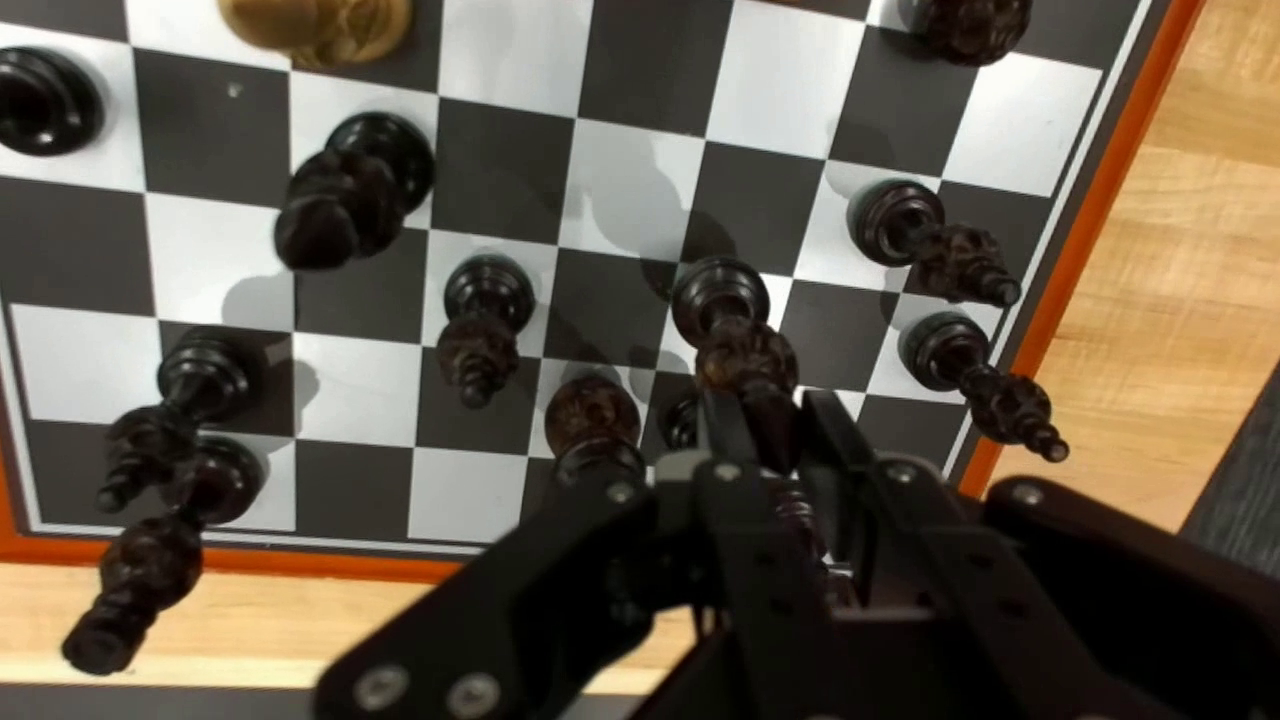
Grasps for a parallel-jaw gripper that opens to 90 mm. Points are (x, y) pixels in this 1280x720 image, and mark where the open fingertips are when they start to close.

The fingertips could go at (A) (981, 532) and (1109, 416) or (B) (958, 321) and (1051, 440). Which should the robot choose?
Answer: B

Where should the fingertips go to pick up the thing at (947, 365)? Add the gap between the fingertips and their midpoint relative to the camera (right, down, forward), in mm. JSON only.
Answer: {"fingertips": [[928, 457], [1064, 328]], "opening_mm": 56, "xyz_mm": [109, 10, 227]}

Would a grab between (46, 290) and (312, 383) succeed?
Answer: No

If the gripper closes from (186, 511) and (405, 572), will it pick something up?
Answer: No

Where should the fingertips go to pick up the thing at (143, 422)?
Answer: [[56, 409], [267, 447]]

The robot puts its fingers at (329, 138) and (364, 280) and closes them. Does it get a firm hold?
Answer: Yes

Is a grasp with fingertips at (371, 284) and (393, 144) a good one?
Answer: Yes

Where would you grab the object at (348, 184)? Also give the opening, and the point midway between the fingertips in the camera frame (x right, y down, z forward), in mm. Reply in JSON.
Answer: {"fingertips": [[262, 128], [424, 272]], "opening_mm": 46, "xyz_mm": [-67, -36, 168]}

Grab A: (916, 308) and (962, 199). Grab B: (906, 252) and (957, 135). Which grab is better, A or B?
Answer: A

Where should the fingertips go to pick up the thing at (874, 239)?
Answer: [[904, 305], [992, 200]]

